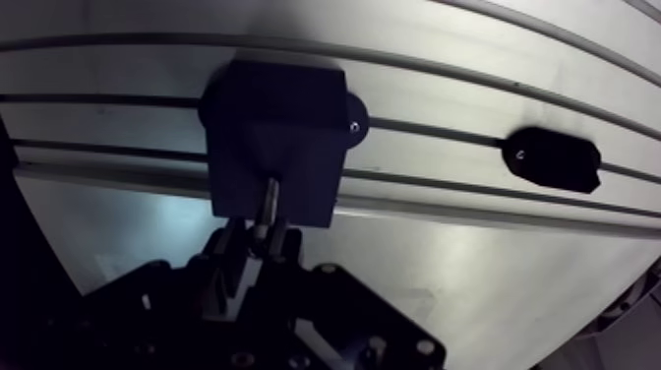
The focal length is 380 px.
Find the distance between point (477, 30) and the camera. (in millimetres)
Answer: Depth: 211mm.
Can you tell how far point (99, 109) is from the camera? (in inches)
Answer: Point (99, 109) sits about 9.8in away.
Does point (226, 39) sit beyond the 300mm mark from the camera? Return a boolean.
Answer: False
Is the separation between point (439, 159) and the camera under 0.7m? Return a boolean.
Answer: True
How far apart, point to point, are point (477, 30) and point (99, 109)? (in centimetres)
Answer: The distance is about 27.8cm.
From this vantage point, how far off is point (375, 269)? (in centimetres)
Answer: I'd say 36.8cm.
